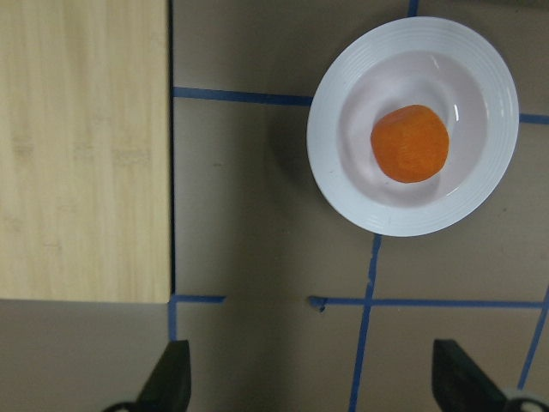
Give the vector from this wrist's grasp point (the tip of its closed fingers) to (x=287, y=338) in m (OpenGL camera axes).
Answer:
(0.001, -0.117, -0.363)

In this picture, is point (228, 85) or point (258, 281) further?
point (258, 281)

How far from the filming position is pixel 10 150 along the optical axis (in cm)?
42.0

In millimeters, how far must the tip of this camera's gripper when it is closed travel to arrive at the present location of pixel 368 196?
314

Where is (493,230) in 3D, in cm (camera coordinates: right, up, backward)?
(27.4, -3.2, -50.4)

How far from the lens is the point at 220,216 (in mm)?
470

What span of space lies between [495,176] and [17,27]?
0.53 meters

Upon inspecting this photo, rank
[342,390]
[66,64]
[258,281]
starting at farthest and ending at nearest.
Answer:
[342,390] → [258,281] → [66,64]

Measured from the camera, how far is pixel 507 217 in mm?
500

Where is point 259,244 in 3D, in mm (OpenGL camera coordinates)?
(-23, -47, -484)

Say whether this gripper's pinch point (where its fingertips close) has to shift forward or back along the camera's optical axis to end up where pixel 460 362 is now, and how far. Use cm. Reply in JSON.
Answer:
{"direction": "back", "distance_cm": 3.4}

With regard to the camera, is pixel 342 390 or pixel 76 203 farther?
pixel 342 390

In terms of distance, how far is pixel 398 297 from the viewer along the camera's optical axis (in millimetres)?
520

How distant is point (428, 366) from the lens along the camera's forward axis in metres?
0.55

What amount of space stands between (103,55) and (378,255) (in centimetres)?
38.6

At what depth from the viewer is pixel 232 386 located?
1.764 feet

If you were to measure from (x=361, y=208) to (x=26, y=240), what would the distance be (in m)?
0.38

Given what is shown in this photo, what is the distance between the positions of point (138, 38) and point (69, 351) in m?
0.39

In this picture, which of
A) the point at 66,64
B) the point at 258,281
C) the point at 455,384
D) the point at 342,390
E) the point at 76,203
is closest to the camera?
the point at 455,384

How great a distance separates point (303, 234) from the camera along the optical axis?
486 mm

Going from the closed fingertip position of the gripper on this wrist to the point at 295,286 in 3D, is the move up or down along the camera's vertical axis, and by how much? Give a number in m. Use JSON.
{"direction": "down", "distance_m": 0.044}

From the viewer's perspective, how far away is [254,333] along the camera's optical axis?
0.52 meters

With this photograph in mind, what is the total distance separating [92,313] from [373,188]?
0.38 m

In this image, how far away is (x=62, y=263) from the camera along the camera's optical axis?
0.46 metres

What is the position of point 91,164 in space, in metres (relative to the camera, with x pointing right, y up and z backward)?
(-0.202, 0.044, -0.429)

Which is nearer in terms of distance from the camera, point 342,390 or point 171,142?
point 171,142

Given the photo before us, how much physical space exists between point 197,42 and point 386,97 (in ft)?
0.69
